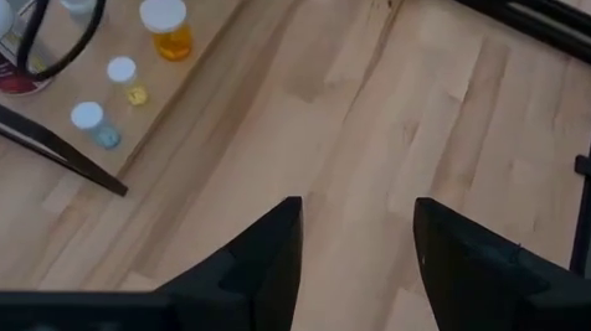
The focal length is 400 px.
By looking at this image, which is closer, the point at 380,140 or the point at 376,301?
the point at 376,301

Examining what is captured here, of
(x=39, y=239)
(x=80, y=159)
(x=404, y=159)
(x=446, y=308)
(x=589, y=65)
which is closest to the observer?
(x=446, y=308)

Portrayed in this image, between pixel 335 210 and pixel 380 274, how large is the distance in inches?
3.53

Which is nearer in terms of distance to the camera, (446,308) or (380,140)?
(446,308)

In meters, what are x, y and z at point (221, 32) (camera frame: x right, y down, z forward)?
(-0.098, -0.177, 0.538)

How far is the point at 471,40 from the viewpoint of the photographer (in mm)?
578

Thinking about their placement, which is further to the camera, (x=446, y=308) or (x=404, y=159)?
(x=404, y=159)

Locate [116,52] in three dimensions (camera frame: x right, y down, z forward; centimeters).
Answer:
(-20.3, -12.9, 46.8)

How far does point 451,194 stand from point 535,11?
348mm

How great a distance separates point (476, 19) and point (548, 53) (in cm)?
12.5

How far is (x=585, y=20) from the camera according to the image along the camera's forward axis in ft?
1.930

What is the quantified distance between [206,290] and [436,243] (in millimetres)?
52

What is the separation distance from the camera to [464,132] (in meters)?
0.527

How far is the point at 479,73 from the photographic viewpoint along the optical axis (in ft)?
1.838

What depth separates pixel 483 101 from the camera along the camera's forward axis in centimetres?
54.6

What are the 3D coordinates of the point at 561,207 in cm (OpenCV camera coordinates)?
(35.4, 5.6, 50.7)

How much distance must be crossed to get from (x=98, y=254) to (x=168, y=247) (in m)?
0.070

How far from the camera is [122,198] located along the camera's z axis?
46.0 centimetres

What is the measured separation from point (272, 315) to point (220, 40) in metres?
0.509

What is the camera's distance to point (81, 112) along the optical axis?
377 millimetres

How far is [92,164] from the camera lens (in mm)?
368

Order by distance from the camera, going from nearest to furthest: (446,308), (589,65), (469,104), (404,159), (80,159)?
(446,308), (80,159), (404,159), (469,104), (589,65)

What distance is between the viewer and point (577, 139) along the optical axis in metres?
0.542
